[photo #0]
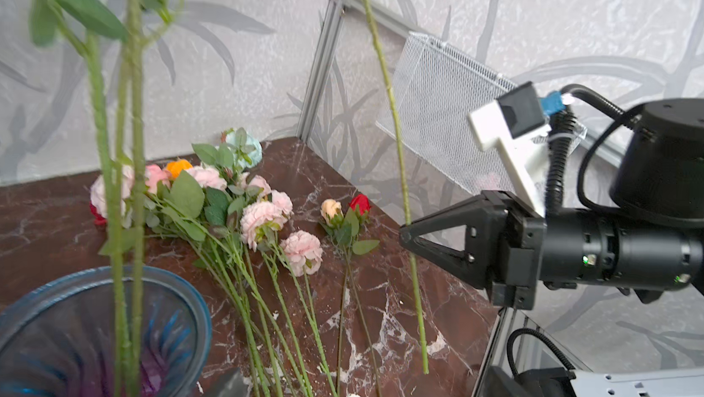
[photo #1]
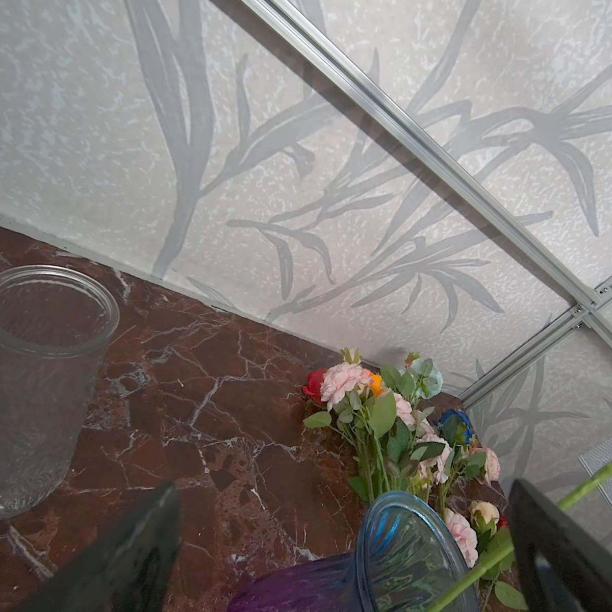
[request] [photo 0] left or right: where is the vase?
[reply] left
